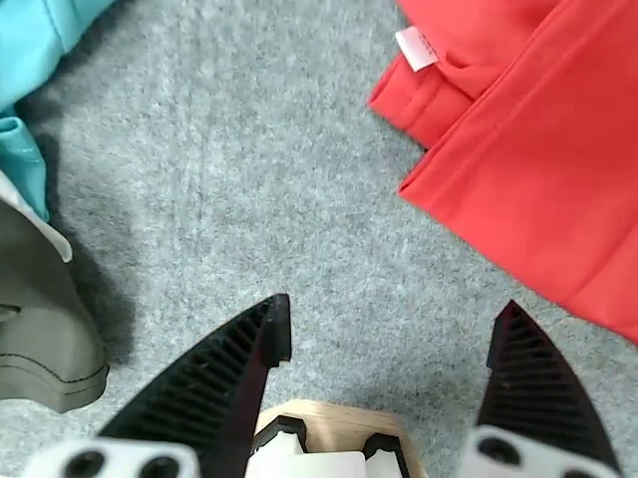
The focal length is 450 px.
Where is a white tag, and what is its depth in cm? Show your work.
Pixel: (417, 48)
Edge pixels: (405, 29), (425, 66)
Size in pixels = sqrt((425 - 405)^2 + (66 - 29)^2) = 42 px
Physical size ≈ 1.6 cm
Distance = focal length * physical size / size in pixels = 450 * 1.6 / 42 = 17.1 cm
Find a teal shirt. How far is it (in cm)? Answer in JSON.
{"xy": [39, 39], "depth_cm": 15.1}
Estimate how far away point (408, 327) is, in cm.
22.1
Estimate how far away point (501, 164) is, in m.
0.171
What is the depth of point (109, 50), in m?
0.176
